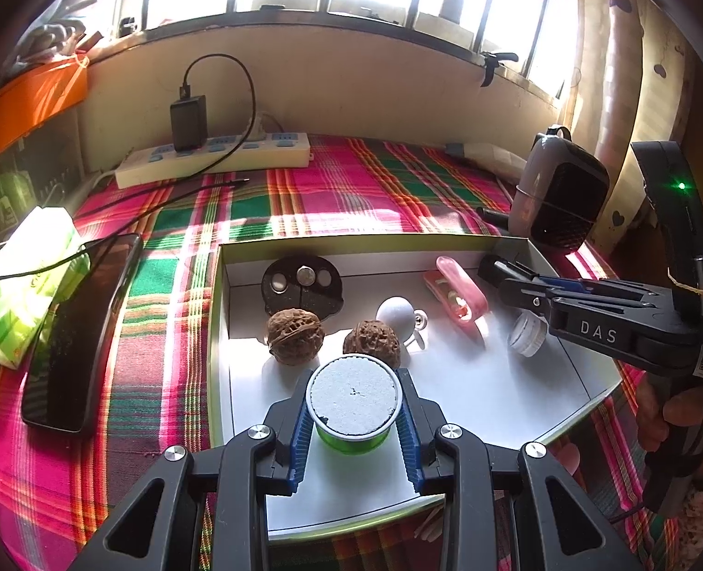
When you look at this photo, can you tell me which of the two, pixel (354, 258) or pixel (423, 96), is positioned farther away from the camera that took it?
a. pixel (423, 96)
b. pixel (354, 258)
a
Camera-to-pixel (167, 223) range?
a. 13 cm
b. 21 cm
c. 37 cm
b
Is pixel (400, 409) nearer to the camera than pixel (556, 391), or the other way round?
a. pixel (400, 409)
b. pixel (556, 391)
a
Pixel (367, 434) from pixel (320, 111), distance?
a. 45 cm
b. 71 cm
a
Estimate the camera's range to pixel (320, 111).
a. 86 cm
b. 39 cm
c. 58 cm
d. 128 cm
b
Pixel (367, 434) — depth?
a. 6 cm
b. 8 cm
b
